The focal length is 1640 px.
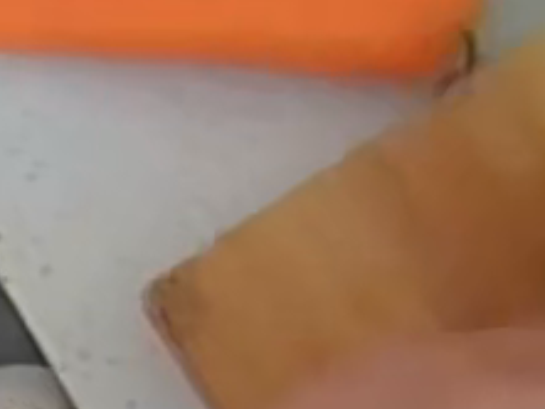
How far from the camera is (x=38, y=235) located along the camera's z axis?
1.747 feet

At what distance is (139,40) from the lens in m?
0.51

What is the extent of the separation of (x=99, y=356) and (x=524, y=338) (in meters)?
0.15

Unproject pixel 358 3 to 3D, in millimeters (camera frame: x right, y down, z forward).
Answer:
(26, -61, 503)

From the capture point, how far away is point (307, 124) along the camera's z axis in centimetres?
53.9

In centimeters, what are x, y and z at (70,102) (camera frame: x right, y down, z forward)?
(-6.6, -3.3, 53.3)

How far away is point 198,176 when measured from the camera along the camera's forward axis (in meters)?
0.54

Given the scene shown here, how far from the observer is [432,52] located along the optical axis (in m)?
0.52

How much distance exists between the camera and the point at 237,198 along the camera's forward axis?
54.0cm

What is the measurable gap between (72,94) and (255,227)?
0.248 feet

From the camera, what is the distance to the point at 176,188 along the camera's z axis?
0.54m

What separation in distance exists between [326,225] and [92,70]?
0.09 meters

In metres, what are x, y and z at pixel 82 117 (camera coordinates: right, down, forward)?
(-0.062, -0.029, 0.534)

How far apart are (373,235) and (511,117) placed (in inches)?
2.30

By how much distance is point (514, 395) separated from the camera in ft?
1.47

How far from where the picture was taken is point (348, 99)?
53.7 cm

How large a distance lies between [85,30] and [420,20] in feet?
0.34

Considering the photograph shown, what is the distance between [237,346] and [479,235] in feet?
0.27
